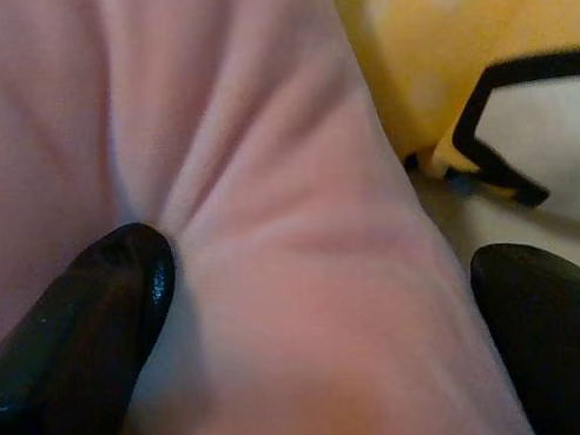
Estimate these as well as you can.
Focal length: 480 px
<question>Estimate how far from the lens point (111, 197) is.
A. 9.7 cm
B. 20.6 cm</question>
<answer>A</answer>
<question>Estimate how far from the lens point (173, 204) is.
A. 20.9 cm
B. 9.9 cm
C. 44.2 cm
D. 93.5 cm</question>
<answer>B</answer>
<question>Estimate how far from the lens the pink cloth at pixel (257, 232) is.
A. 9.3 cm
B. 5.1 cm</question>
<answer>A</answer>
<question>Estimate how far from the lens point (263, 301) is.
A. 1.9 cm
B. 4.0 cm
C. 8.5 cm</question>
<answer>C</answer>
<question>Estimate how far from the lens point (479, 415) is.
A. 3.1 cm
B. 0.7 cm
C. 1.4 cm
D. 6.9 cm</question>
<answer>D</answer>
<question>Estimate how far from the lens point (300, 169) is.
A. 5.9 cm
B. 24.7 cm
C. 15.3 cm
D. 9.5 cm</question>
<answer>D</answer>
